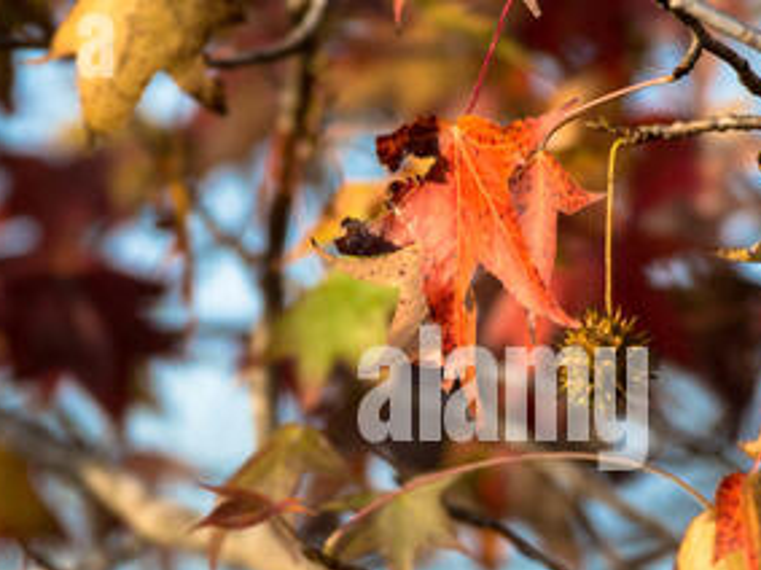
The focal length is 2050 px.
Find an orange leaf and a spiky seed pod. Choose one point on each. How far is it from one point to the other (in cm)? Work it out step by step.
Orange leaf: at (479, 213), depth ≈ 65.6 cm
Spiky seed pod: at (595, 356), depth ≈ 65.8 cm
Difference in the image plane ≈ 5.9 cm
Depth difference = 65.8 - 65.6 = 0.2 cm
Total distance = √(difference in the image plane² + depth difference²) = √(5.9² + 0.2²) = 5.9 cm
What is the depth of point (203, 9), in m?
0.77
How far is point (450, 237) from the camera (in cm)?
65.7
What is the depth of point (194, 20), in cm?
77.1
